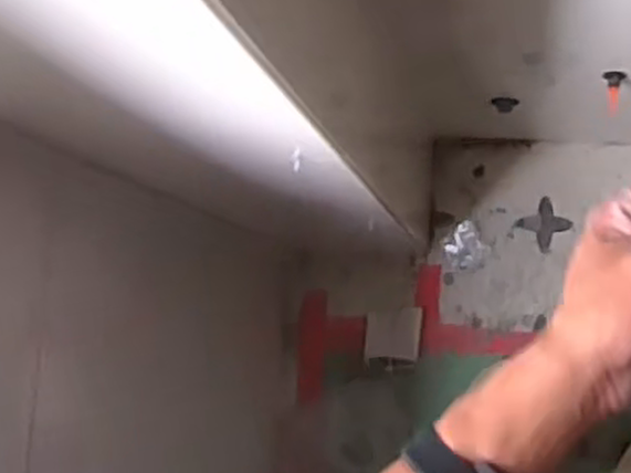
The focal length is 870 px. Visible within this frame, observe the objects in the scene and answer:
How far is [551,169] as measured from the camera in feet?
4.947

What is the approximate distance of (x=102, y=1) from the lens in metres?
0.529

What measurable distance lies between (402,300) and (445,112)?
34.4 cm

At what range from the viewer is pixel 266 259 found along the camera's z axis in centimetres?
154.4

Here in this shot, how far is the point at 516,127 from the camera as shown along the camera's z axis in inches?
59.25

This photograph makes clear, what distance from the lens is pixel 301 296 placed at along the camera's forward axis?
5.228 ft

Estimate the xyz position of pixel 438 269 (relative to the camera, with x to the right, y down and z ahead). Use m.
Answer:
(0.216, 0.058, 1.515)

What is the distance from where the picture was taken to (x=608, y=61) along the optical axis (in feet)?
4.717

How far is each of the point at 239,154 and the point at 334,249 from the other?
0.814 metres

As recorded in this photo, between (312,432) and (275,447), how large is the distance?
12.3 centimetres

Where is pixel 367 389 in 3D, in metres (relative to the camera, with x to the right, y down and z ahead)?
(0.090, 0.263, 1.493)

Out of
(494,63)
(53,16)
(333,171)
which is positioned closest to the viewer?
(53,16)

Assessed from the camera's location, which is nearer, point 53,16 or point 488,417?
point 488,417

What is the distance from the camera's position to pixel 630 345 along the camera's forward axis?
409mm

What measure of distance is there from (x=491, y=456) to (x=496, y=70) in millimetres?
1162

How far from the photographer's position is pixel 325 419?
148.2cm

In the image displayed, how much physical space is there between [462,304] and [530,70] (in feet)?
1.397

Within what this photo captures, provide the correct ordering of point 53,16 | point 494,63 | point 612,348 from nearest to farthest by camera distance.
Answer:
point 612,348 → point 53,16 → point 494,63

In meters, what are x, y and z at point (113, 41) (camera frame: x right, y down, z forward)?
(-0.120, -0.118, 0.556)

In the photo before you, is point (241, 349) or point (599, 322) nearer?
point (599, 322)

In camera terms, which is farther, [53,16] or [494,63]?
[494,63]

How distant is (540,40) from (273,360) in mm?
729

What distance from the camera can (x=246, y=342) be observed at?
1527 millimetres
